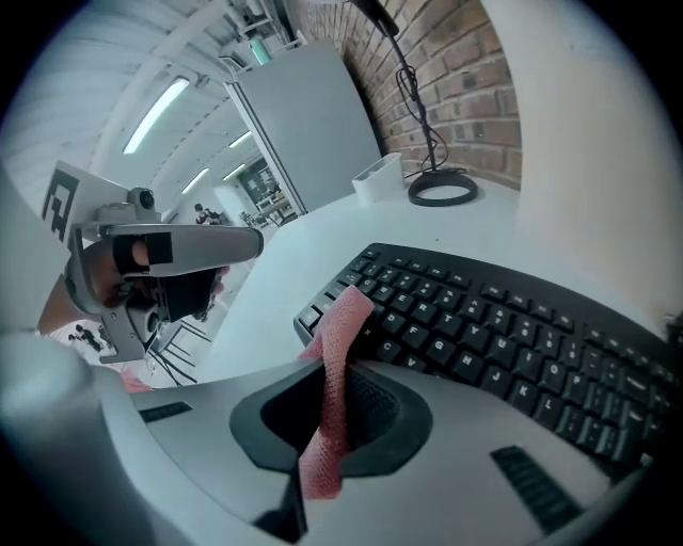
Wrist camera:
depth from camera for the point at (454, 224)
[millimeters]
Around 197 millimeters.
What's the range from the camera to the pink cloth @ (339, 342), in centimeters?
Around 9.8 centimeters.
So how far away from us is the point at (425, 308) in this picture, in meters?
Around 0.107 meters.
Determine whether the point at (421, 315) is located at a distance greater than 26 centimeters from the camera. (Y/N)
N.
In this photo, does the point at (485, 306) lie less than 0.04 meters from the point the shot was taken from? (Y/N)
N.
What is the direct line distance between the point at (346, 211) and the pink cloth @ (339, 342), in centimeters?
Around 36.4 centimeters.
